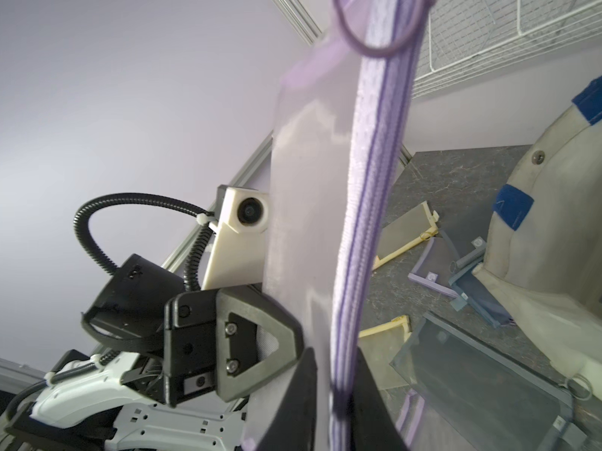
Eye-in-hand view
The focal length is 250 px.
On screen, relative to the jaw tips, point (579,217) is higher.
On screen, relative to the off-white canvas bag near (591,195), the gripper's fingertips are lower.
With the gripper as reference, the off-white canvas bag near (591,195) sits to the right.
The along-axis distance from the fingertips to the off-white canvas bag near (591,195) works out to 217mm.
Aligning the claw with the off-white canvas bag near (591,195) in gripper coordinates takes 305mm right and 22mm down.
